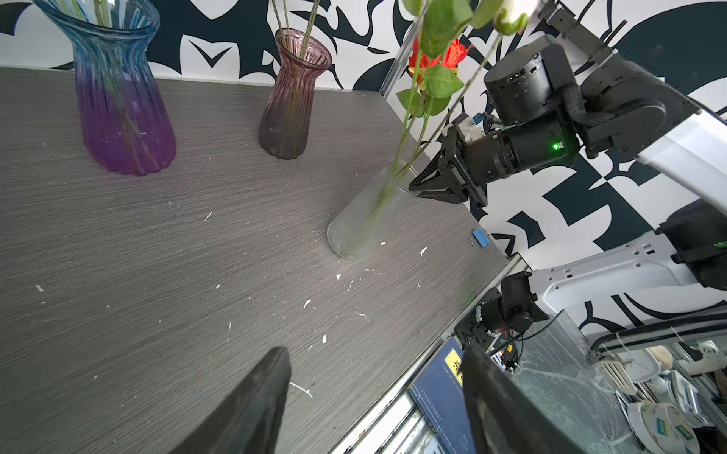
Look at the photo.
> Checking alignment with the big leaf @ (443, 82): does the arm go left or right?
Relative to the gripper, the big leaf @ (443, 82) is on the right.
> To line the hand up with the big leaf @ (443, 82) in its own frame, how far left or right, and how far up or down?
To line the gripper up with the big leaf @ (443, 82) in its own frame, it should move 9.1 cm right and 8.7 cm up.
